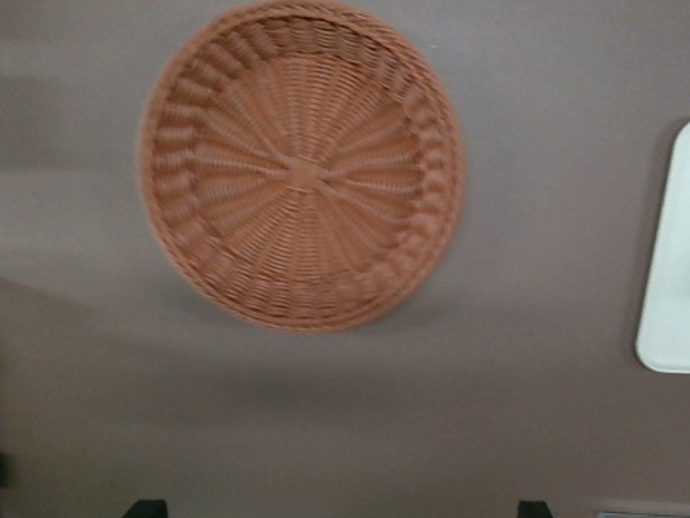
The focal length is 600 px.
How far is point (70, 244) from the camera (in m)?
0.602
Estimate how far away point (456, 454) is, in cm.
67.3
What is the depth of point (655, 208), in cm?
60.4
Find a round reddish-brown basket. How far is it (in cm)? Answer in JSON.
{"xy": [301, 164], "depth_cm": 57.3}
